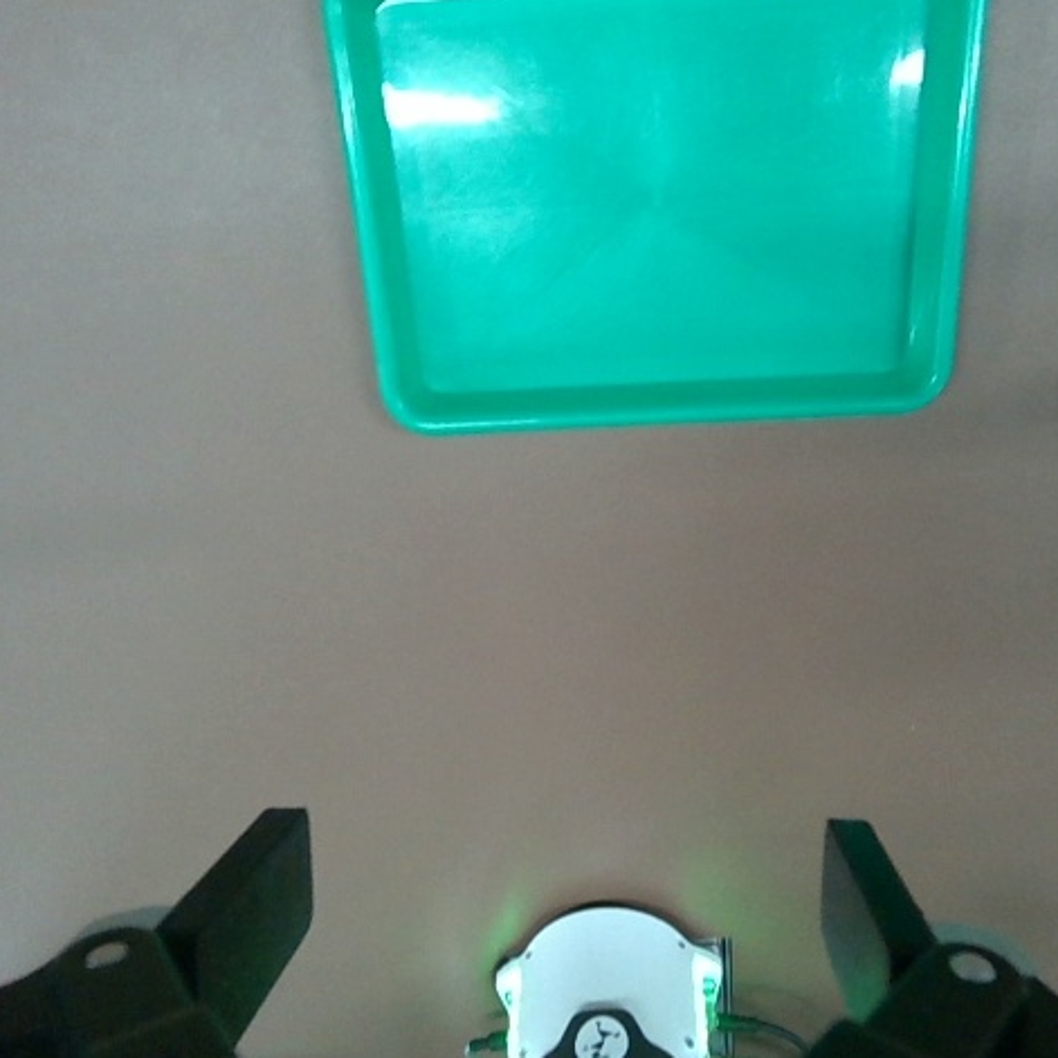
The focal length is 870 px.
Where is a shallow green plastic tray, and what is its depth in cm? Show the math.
Position in the image: (663, 407)
Opposite edges: (353, 213), (967, 213)
Size in the image = 967 − 353 = 614 px
True size ≈ 33.7 cm
Distance = focal length × true size / size in the image = 870 × 33.7 / 614 = 47.8 cm
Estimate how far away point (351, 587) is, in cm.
58.8
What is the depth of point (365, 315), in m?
0.518
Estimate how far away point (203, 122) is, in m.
0.475
